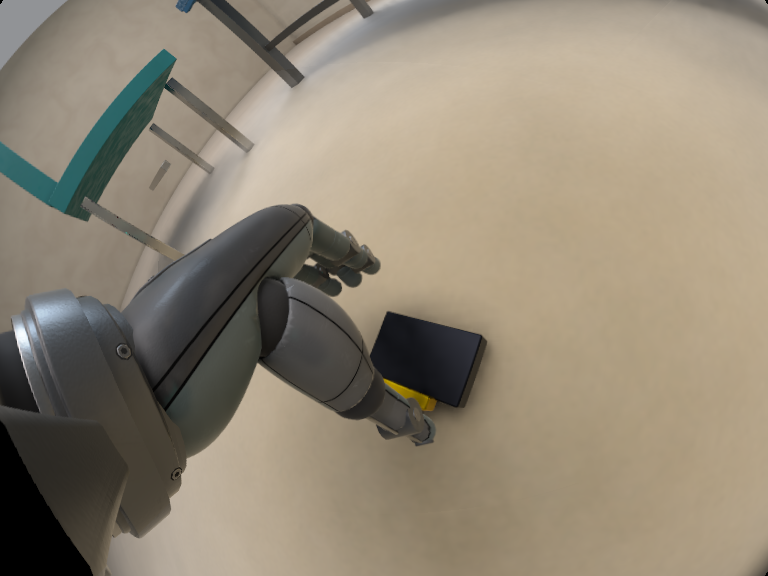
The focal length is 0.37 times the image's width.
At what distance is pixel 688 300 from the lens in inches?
5.41

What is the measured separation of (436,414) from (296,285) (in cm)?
18.6

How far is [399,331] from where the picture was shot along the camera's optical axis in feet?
0.826

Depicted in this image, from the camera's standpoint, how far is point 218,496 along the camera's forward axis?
321mm

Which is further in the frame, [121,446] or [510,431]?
[510,431]

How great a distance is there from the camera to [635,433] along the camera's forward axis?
132 mm

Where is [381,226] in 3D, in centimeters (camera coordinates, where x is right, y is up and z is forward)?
(-0.3, 7.6, 35.0)

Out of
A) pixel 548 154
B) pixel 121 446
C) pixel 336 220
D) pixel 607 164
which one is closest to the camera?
pixel 121 446

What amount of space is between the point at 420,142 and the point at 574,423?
1.279ft

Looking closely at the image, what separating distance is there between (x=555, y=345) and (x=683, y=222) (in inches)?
6.98

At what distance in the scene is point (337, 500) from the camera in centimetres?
23.3

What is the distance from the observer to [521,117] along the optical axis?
30.0 cm

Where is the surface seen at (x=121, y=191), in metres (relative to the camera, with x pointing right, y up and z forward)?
(-2.434, 0.895, 1.771)

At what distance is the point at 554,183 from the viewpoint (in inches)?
9.63

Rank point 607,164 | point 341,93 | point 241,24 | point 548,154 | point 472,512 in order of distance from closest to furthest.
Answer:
point 472,512 < point 607,164 < point 548,154 < point 341,93 < point 241,24

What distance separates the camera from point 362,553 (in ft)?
0.635

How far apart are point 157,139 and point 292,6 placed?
2.295 meters

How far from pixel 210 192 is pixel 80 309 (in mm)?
1249

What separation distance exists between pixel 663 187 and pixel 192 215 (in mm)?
1443

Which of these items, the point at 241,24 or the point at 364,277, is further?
the point at 241,24

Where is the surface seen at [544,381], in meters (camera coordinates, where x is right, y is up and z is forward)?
(0.123, -0.072, 0.189)

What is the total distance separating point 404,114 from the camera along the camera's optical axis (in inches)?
17.27

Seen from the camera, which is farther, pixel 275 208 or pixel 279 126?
pixel 279 126
